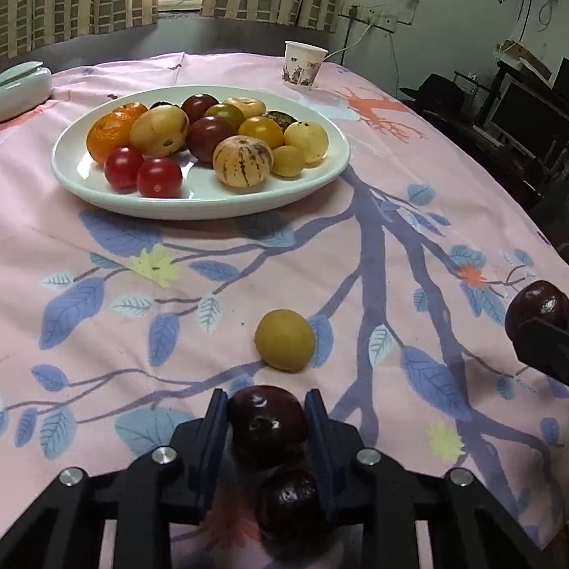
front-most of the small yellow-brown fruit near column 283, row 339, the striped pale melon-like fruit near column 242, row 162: the small yellow-brown fruit
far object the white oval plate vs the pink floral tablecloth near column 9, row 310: the white oval plate
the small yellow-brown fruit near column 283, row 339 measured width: 1.1 inches
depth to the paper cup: 15.0 inches
